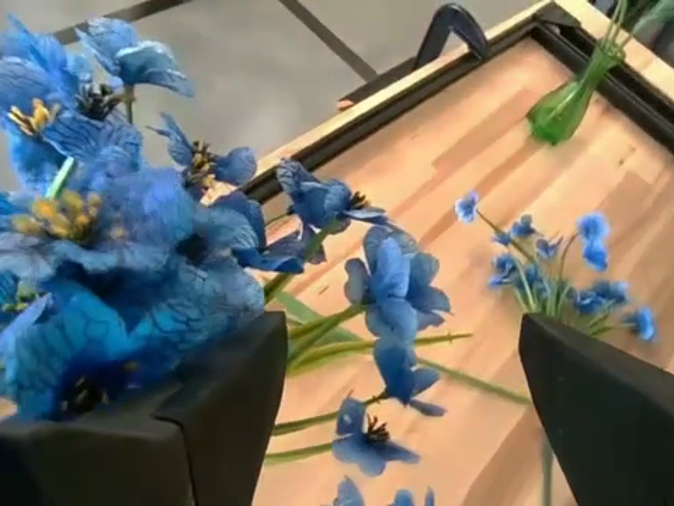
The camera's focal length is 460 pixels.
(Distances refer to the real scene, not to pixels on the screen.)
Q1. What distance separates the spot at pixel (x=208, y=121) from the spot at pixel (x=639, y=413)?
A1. 1717 millimeters

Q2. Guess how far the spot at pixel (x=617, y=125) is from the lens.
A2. 626 millimeters

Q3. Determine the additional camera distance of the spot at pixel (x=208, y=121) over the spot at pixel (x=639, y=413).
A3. 1572 millimeters

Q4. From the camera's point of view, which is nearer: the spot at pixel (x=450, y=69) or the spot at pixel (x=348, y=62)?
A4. the spot at pixel (x=450, y=69)

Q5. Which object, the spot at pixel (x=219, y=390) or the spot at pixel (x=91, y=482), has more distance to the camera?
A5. the spot at pixel (x=219, y=390)

